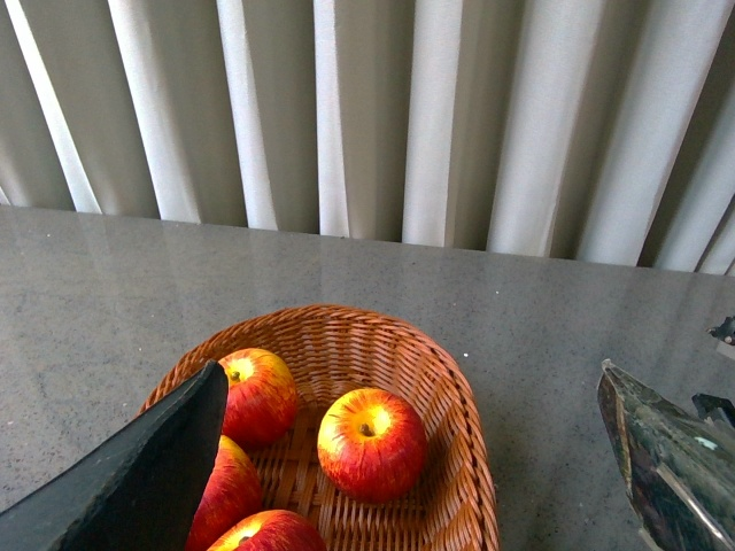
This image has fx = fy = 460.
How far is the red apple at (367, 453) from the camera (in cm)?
28.4
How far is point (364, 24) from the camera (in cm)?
53.7
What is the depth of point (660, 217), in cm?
62.6
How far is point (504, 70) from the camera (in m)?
0.568
